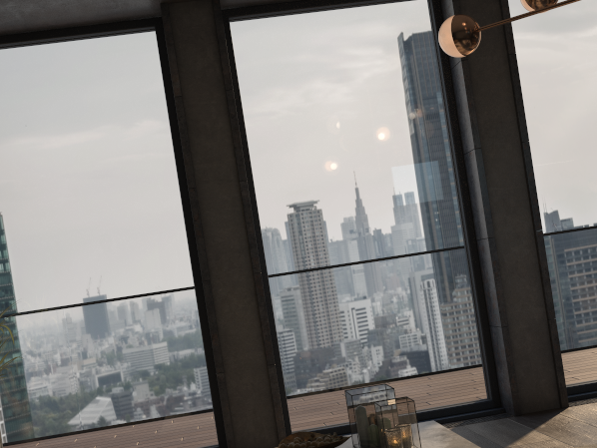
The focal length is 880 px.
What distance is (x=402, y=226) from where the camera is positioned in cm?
612

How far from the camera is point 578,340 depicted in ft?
20.3

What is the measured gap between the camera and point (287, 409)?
5.90 meters

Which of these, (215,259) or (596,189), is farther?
(596,189)

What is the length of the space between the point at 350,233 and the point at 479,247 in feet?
2.93

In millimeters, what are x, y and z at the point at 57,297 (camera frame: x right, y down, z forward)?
(-1601, 493, 5847)

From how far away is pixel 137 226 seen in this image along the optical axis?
5.93m

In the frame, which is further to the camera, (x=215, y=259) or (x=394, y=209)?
(x=394, y=209)

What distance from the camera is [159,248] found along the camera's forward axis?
5.94 m

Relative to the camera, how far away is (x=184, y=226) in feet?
19.6

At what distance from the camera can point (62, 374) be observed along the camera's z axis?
581cm

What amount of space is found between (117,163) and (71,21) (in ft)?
3.13

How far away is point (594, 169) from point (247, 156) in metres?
2.47

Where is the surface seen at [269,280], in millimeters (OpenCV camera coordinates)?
(-201, 390, 5996)

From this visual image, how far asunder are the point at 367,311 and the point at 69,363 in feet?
6.69

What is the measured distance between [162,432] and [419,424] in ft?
7.18

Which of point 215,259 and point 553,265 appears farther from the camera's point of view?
point 553,265

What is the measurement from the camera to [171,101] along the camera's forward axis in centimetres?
598

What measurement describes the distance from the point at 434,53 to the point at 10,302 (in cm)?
335

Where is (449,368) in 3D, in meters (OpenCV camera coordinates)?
(1.05, 1.01, 6.08)

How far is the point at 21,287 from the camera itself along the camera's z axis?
5.83m
